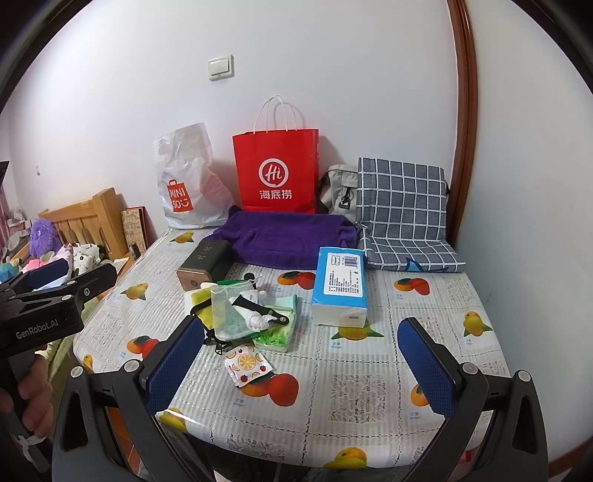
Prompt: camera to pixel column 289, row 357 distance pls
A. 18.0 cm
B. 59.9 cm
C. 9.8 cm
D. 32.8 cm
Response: D

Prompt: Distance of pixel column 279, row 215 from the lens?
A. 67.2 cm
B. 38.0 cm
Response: A

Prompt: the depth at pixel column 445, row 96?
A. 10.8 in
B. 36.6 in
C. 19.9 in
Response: C

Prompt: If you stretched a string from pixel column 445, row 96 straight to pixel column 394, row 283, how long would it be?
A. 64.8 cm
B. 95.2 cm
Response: A

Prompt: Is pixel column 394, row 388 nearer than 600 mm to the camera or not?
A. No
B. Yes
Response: B

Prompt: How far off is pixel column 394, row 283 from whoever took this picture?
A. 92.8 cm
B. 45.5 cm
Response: B

